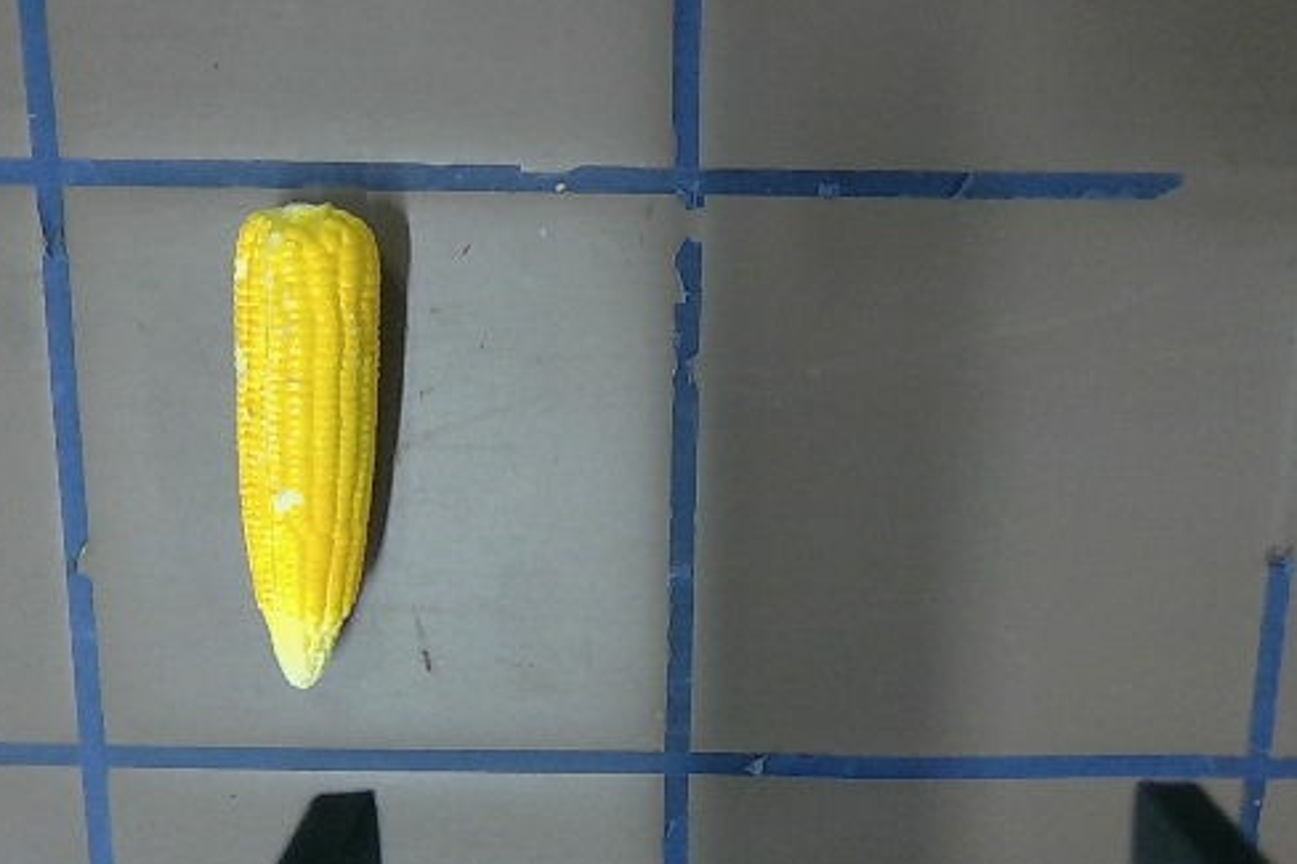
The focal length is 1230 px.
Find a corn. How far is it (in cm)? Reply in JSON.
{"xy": [304, 256], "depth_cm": 42.1}
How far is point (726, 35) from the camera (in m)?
0.45
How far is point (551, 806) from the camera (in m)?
0.51
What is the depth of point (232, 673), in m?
0.50
